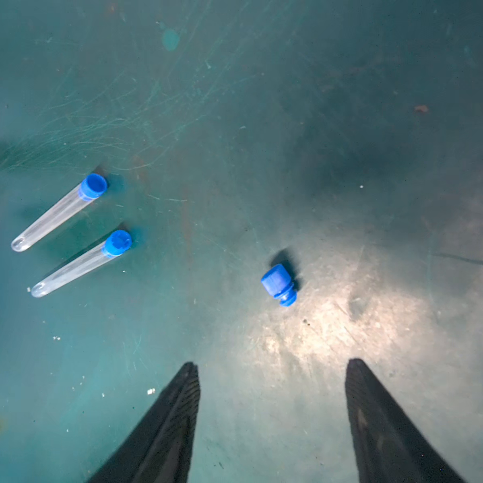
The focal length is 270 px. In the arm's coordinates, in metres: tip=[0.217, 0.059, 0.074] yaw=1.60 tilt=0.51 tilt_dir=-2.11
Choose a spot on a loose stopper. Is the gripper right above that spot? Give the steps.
Loose stopper: at (279, 285)
Going straight down, the gripper lands at: (318, 298)
Error right in the image ≈ -0.019 m
Error up in the image ≈ 0.009 m
Image right, in the arm's axes = (cos(yaw), sin(yaw)) = (cos(1.60), sin(1.60)) = (-0.029, 1.000)
Image up, in the arm's axes = (-sin(yaw), cos(yaw)) = (-1.000, -0.029)
Move = error right × image right + error up × image up = -0.019 × (-0.029, 1.000) + 0.009 × (-1.000, -0.029) = (-0.008, -0.019) m
New position = tip + move = (0.217, 0.059) + (-0.008, -0.019) = (0.209, 0.040) m
Length of the move = √((-0.008)² + (-0.019)²) = 0.021 m
Lined up (within 0.02 m)? 0.021 ≥ 0.02, so no
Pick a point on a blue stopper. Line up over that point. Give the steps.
Blue stopper: at (93, 186)
Going straight down, the gripper lands at: (318, 298)
Error right in the image ≈ -0.175 m
Error up in the image ≈ 0.053 m
Image right, in the arm's axes = (cos(yaw), sin(yaw)) = (cos(1.60), sin(1.60)) = (-0.029, 1.000)
Image up, in the arm's axes = (-sin(yaw), cos(yaw)) = (-1.000, -0.029)
Move = error right × image right + error up × image up = -0.175 × (-0.029, 1.000) + 0.053 × (-1.000, -0.029) = (-0.048, -0.177) m
New position = tip + move = (0.217, 0.059) + (-0.048, -0.177) = (0.169, -0.118) m
Length of the move = √((-0.048)² + (-0.177)²) = 0.183 m
Lined up before moving (within 0.02 m)? 0.183 ≥ 0.02, so no
